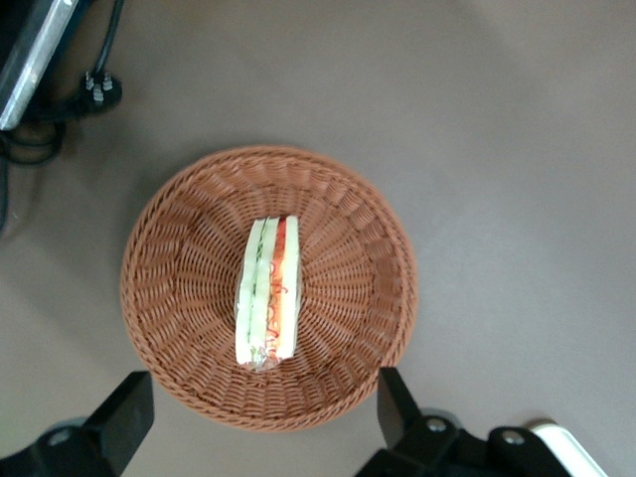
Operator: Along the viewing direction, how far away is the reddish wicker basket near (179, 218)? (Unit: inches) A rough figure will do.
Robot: It's 15 in away.
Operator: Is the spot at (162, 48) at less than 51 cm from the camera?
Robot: Yes
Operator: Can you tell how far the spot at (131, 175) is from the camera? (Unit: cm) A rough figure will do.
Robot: It's about 41 cm away.
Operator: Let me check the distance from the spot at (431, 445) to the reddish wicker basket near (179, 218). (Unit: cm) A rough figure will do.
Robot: They're about 35 cm apart.
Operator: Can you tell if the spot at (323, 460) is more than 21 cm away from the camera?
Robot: Yes
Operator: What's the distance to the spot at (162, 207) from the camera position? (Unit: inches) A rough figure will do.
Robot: I'd say 14 in.
